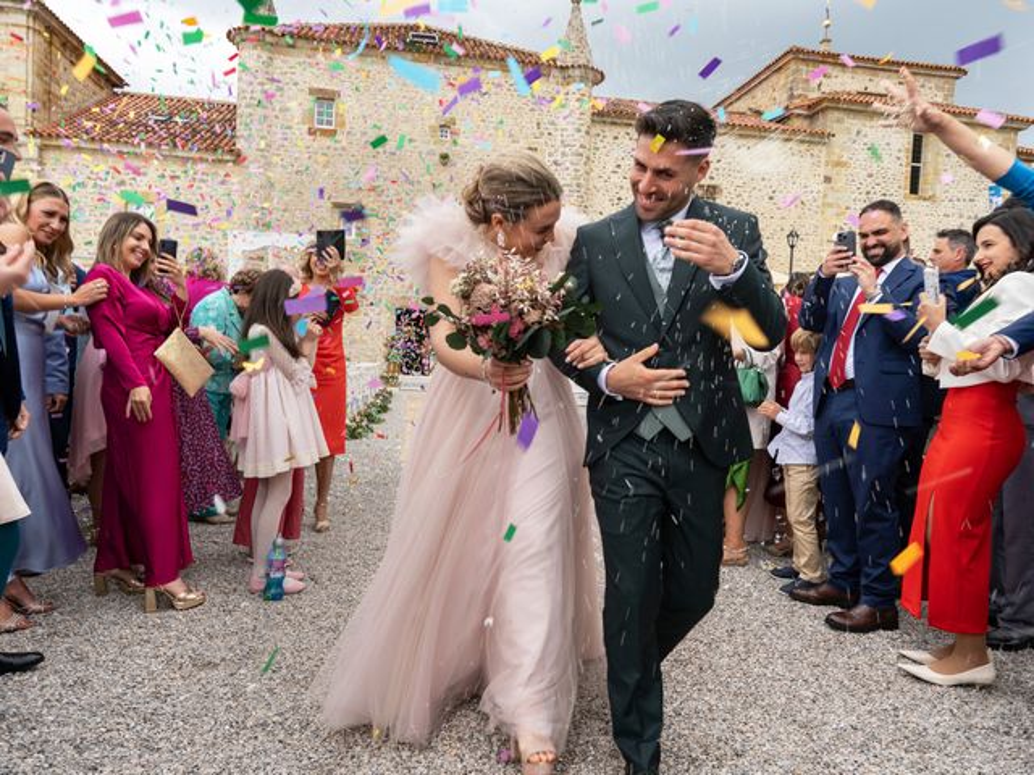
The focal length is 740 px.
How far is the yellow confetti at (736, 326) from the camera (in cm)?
251.8
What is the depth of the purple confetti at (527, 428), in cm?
291.8
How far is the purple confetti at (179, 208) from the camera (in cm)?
486.5
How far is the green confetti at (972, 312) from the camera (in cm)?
364.1
